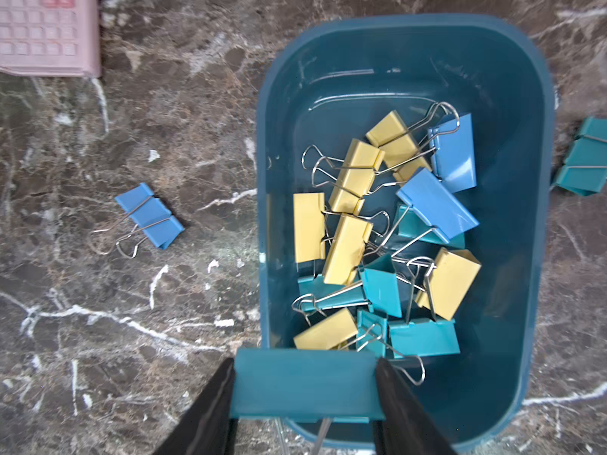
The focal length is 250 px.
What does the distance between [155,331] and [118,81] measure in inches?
8.12

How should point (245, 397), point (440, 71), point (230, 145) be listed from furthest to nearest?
1. point (230, 145)
2. point (440, 71)
3. point (245, 397)

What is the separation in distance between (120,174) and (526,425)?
41.6cm

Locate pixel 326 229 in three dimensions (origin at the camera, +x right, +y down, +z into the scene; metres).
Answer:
(0.019, 0.002, 0.209)

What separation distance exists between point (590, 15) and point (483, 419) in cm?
28.1

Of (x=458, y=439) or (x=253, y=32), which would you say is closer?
(x=458, y=439)

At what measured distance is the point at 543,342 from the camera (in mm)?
217

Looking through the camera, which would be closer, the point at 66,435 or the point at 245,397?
the point at 245,397

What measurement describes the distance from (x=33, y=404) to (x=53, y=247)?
15.4cm

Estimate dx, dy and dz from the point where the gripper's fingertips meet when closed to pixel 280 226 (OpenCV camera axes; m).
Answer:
(-0.017, -0.051, 0.084)

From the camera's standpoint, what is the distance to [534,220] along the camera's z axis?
0.142 meters

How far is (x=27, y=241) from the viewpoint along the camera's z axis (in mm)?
234

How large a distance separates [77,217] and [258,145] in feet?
0.644

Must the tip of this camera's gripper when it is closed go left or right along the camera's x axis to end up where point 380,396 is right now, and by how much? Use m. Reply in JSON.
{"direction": "right", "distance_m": 0.024}

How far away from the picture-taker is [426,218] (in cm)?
18.4

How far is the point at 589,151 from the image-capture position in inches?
7.41

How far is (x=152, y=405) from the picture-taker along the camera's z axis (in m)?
0.247

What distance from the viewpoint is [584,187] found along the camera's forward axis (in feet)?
0.621

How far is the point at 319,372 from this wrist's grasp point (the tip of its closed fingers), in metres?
0.012

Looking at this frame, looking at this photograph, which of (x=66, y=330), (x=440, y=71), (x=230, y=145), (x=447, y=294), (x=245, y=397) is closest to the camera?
(x=245, y=397)

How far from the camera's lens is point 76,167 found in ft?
0.733

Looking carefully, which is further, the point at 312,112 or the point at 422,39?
the point at 312,112

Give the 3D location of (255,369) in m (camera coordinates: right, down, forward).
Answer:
(-0.016, 0.044, 0.085)

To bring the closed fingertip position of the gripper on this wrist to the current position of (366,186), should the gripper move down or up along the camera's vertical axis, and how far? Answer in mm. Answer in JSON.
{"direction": "up", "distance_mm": 79}

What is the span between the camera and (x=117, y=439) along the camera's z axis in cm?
25.3

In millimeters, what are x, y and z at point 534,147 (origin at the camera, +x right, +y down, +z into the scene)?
(129, -42, 141)

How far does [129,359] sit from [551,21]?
44.0 cm
